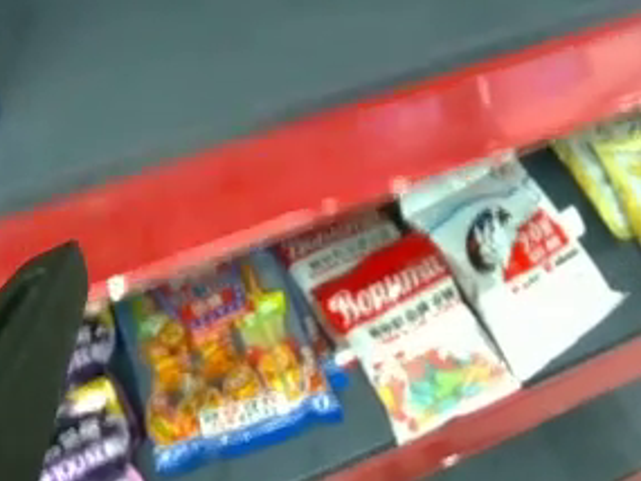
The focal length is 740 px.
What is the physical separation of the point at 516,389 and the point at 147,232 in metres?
0.47

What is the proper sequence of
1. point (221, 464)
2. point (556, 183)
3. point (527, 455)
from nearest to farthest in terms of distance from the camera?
point (221, 464) → point (556, 183) → point (527, 455)

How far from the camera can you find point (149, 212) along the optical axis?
0.904 ft

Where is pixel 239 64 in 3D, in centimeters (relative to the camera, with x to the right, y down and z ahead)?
(-3.2, -7.0, 29.9)

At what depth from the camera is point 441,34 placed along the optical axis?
0.31 metres

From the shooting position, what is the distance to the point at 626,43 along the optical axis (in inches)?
12.64

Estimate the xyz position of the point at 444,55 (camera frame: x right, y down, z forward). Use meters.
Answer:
(0.049, -0.074, 0.301)

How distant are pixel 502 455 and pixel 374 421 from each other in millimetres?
467

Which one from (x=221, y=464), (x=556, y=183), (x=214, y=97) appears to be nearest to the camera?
(x=214, y=97)

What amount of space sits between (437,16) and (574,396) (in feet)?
1.60

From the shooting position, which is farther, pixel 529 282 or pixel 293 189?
pixel 529 282

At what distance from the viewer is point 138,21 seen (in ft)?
1.04

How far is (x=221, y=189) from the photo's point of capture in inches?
11.12

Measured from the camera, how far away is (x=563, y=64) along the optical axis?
1.029ft

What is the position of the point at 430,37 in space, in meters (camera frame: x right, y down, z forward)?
(0.045, -0.082, 0.307)

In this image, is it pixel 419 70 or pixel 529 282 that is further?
pixel 529 282

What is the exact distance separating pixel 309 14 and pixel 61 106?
0.357 feet

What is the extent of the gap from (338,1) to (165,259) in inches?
5.31

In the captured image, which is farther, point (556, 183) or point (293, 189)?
point (556, 183)

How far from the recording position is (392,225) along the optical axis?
73.5cm

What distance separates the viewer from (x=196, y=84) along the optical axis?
292mm

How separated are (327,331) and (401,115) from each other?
396mm

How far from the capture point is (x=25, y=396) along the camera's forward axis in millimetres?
98
